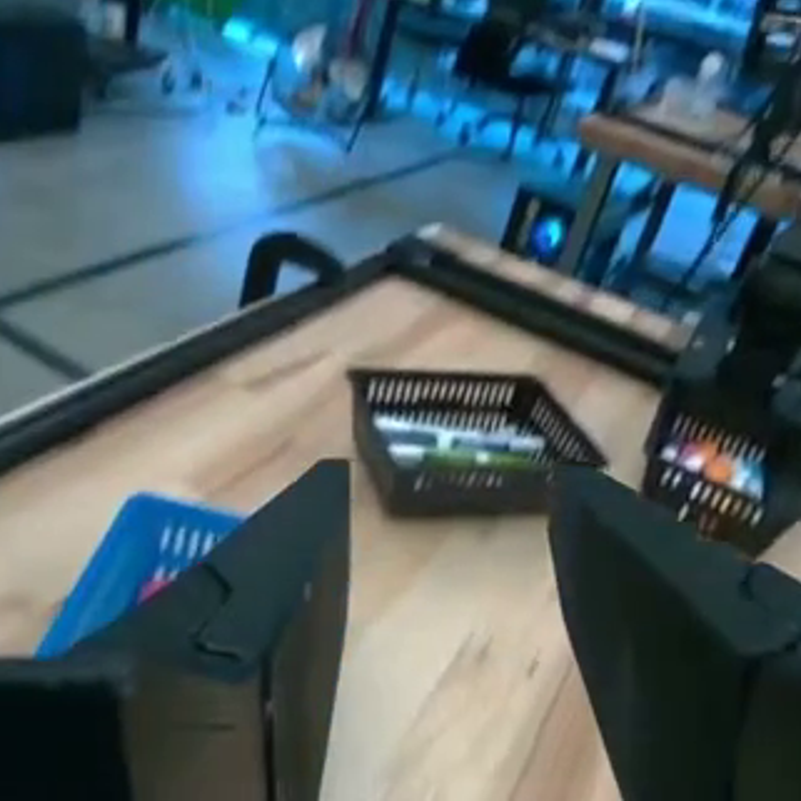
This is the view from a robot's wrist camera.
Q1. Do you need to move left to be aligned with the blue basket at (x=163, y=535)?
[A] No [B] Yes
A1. B

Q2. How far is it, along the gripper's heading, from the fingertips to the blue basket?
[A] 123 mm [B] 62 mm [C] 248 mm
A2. C

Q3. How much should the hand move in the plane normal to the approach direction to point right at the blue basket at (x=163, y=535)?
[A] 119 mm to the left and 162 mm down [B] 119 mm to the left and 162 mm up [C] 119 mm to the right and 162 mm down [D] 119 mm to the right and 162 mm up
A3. A

